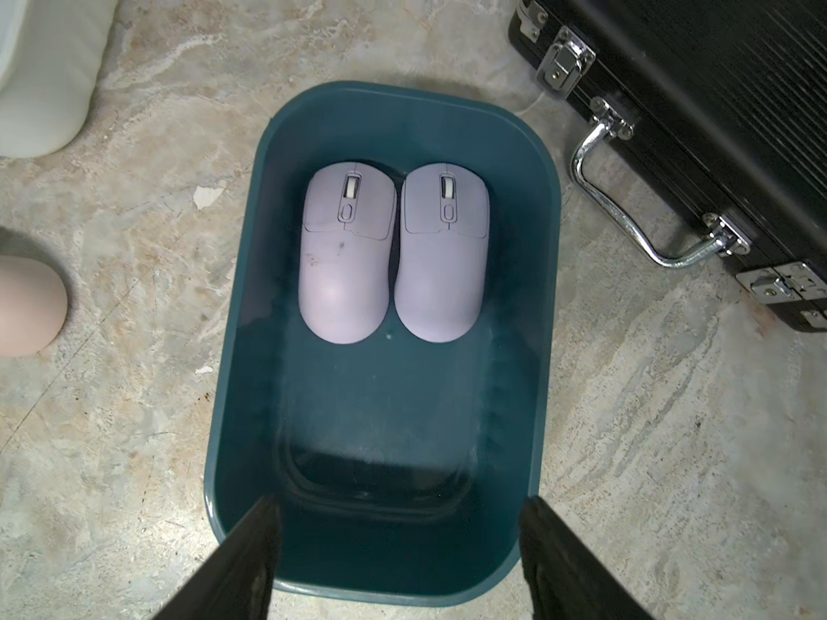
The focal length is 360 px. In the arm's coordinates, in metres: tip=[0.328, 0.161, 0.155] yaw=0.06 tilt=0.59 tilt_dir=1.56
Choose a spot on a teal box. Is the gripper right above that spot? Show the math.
Teal box: pixel (547, 330)
Where the gripper would land: (382, 425)
Error right in the picture ≈ 0.087 m
Error up in the picture ≈ 0.056 m
Picture right, in the arm's axes = (cos(yaw), sin(yaw)) = (cos(0.06), sin(0.06)) = (0.998, 0.060)
Picture up, in the arm's axes = (-sin(yaw), cos(yaw)) = (-0.060, 0.998)
Move = error right × picture right + error up × picture up = 0.087 × (0.998, 0.060) + 0.056 × (-0.060, 0.998) = (0.083, 0.061) m
Goal = tip + move = (0.328, 0.161) + (0.083, 0.061) = (0.411, 0.222) m
Length of the move = √(0.083² + 0.061²) = 0.103 m
Lined up (within 0.02 m)? 0.103 ≥ 0.02, so no
